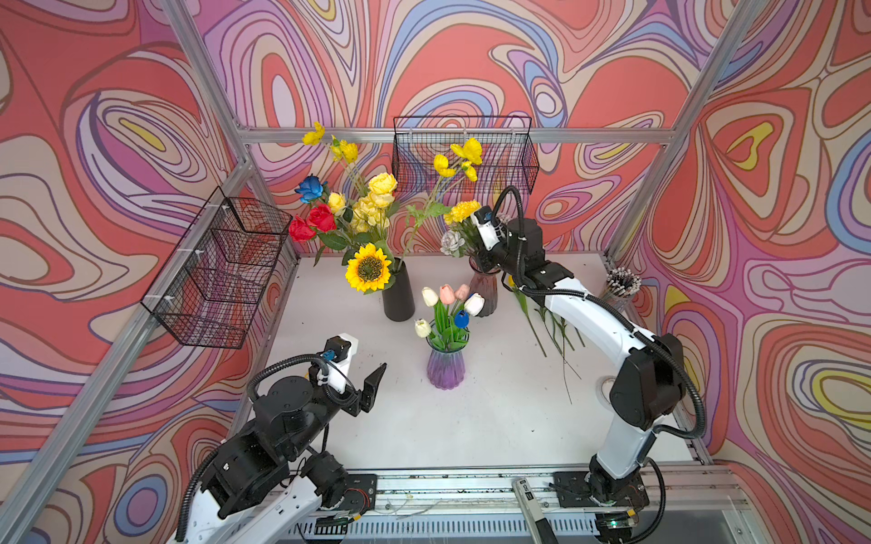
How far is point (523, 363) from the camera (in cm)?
95.3
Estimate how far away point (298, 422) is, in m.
0.446
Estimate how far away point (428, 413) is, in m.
0.861
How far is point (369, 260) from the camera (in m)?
0.667
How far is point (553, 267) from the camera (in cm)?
64.0
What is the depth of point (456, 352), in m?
0.735
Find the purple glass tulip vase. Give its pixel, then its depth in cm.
(445, 371), 96.5 cm
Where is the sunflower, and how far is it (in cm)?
(367, 271), 66.7 cm
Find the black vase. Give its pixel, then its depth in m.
(398, 298), 0.986 m
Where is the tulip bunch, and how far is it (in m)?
(452, 308), 0.778 m
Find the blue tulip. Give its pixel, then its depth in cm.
(462, 318), 67.6 cm
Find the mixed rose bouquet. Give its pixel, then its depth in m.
(337, 223), 0.708 m
